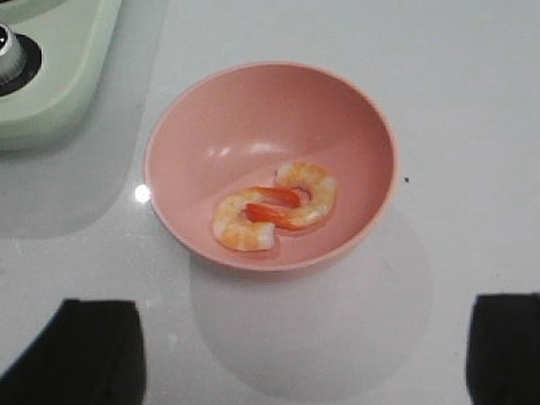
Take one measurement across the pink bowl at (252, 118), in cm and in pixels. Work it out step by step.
Physical size ~ 13.4 cm
Edge pixels: (145, 166), (395, 166)
Size in the image = 395 - 145 = 250 px
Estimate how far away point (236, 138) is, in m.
0.404
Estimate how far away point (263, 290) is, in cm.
37.7
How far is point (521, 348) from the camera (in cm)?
9.4
